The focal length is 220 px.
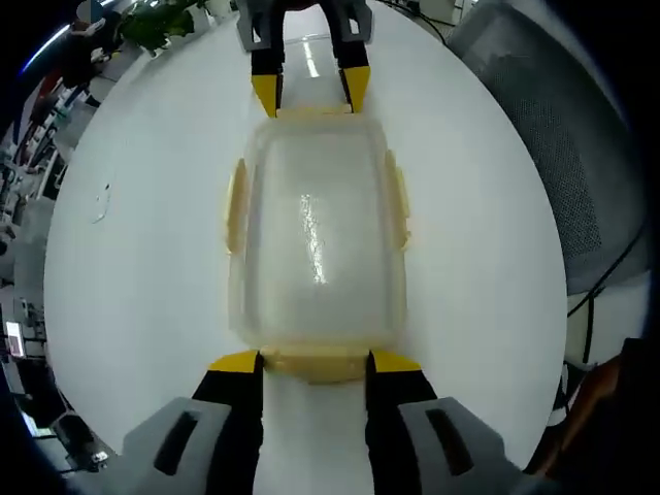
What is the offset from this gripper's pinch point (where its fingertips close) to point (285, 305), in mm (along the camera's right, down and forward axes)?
(-24, -13, 17)

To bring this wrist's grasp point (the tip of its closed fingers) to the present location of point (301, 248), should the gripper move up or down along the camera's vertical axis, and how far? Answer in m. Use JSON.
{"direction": "up", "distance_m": 0.052}

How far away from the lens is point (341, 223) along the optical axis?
0.492 ft

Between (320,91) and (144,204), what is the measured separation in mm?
239

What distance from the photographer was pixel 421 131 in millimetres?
166

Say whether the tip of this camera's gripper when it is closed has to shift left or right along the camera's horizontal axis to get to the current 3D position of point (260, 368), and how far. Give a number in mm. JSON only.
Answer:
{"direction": "left", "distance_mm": 29}

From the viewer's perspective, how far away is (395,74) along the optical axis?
18.7 centimetres

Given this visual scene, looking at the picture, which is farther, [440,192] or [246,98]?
[246,98]

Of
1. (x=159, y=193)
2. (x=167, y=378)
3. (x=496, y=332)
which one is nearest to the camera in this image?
(x=496, y=332)

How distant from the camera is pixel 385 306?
13.6cm

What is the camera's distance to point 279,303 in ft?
0.47

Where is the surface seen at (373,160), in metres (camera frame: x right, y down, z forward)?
(0.038, -0.071, 0.160)

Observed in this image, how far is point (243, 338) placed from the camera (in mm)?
145

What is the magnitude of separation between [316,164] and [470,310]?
164 millimetres

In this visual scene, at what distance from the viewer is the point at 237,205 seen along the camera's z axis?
5.39 inches

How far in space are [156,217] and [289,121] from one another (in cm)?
17.1

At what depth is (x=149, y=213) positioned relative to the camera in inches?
7.31

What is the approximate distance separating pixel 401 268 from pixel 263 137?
16.3 cm

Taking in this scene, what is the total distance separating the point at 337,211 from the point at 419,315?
0.09m

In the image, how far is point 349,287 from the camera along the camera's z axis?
14.0cm

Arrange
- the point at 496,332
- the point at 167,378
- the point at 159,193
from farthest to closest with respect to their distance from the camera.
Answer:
the point at 159,193, the point at 167,378, the point at 496,332

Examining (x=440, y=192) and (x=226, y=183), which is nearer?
(x=440, y=192)

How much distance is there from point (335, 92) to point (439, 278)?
0.20m

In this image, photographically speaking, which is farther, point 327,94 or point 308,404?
point 327,94

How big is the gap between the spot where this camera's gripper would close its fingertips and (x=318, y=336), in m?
0.01

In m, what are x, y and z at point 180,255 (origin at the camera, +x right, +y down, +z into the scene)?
(-0.132, 0.005, 0.168)

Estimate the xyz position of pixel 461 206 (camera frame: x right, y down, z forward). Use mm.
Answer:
(109, -35, 148)
